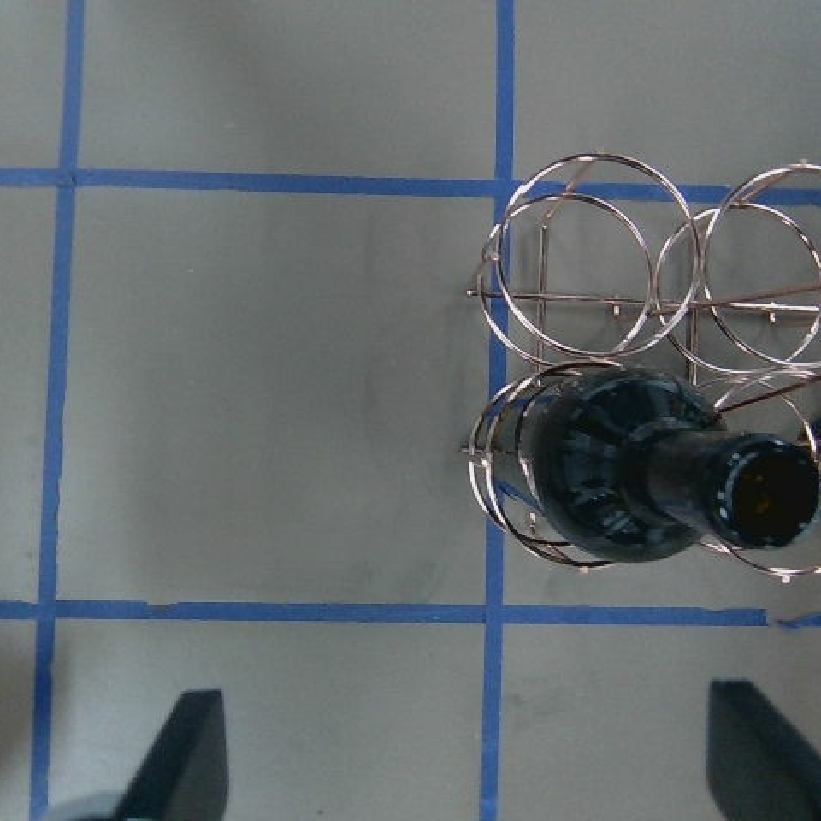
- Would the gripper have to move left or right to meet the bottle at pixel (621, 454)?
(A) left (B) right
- B
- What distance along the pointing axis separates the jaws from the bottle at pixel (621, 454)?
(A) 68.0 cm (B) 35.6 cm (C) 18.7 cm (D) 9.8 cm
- D
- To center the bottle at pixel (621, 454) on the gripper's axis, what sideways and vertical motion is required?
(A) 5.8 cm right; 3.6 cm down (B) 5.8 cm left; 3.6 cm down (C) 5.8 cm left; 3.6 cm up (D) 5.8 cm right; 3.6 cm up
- D
